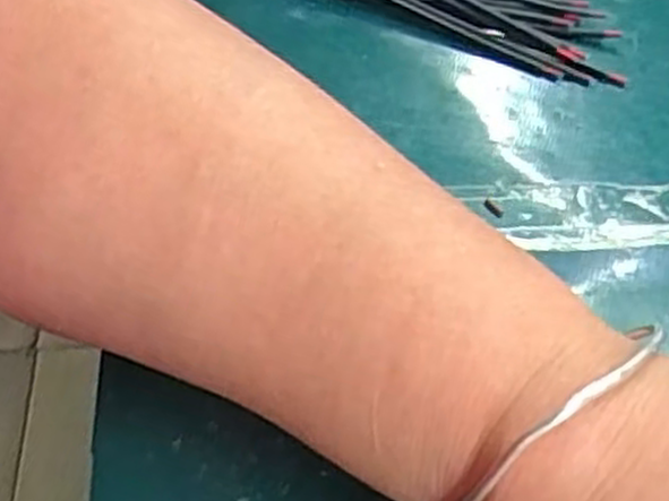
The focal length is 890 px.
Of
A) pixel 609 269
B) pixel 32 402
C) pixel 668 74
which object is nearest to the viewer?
pixel 609 269

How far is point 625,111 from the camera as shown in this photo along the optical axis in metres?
0.341

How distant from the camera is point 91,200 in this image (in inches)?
8.42

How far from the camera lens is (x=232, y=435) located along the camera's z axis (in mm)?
239

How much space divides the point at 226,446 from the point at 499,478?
0.083m

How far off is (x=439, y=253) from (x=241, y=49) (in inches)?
3.31

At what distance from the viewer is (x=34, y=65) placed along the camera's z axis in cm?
22.0

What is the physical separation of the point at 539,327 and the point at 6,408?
99.7 cm

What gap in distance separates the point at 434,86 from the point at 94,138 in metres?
0.169

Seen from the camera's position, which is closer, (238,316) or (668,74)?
(238,316)

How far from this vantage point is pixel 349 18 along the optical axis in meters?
0.373

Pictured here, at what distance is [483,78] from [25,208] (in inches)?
7.76

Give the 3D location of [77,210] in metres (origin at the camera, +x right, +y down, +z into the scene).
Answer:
(-0.061, -0.010, 0.215)

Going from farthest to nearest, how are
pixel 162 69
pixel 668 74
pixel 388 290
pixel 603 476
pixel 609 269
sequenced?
1. pixel 668 74
2. pixel 609 269
3. pixel 162 69
4. pixel 388 290
5. pixel 603 476

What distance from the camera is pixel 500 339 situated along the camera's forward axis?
0.192 m

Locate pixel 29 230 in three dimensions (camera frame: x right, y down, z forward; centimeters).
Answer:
(-7.3, -0.5, 21.8)

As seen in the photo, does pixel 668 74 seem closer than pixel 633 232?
No

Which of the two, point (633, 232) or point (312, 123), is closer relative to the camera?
point (312, 123)

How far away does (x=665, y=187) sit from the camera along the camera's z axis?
0.316m

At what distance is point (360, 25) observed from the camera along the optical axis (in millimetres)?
371

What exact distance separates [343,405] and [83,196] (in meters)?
0.080

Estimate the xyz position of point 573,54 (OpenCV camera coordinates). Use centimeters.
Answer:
(10.0, -8.2, 36.5)

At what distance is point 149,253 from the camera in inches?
8.29
